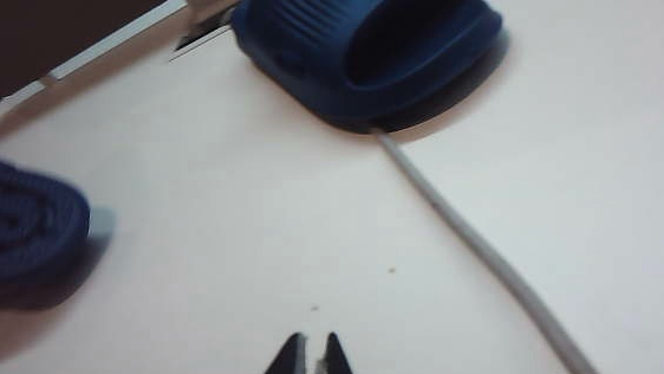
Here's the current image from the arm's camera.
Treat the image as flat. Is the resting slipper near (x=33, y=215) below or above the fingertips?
above
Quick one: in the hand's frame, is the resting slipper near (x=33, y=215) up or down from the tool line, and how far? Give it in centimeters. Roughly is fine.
down 17 cm
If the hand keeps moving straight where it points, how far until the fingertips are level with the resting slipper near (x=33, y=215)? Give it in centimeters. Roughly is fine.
22 cm
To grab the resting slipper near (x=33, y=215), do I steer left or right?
left
